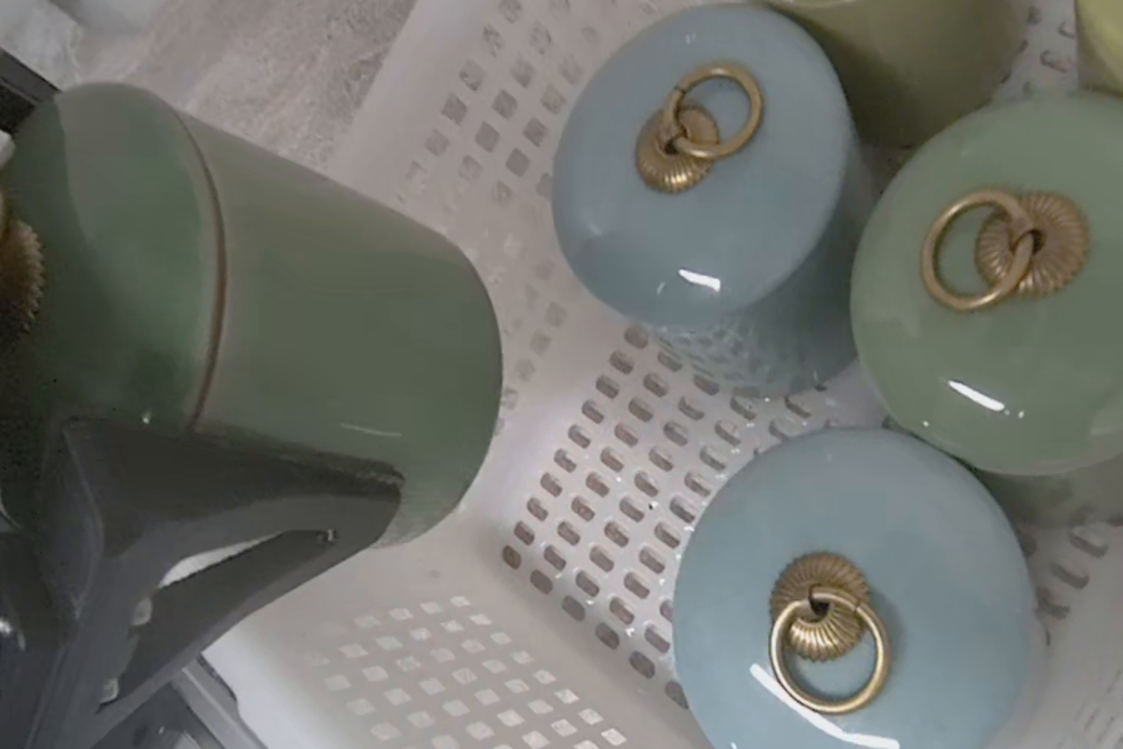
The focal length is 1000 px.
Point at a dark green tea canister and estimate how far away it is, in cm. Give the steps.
Position in the image: (290, 309)
Edges: (42, 282), (498, 348)
Span in the image = sqrt((498 - 42)^2 + (348 - 282)^2) = 461 px
True span: about 9.4 cm
Distance from the camera = focal length * true span / span in the image = 1000 * 9.4 / 461 = 20.4 cm
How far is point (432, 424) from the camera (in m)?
0.23
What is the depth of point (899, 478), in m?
0.23
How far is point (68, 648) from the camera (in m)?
0.16
